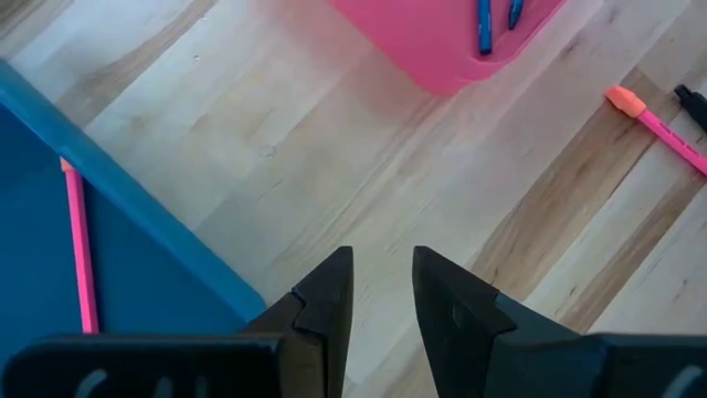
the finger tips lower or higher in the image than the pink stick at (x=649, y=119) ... lower
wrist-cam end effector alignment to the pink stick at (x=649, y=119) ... right by 18.2cm / up by 2.7cm
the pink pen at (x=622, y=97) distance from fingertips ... 22.2cm
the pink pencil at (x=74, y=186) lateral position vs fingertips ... left by 16.9cm
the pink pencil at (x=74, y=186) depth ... 20.0cm
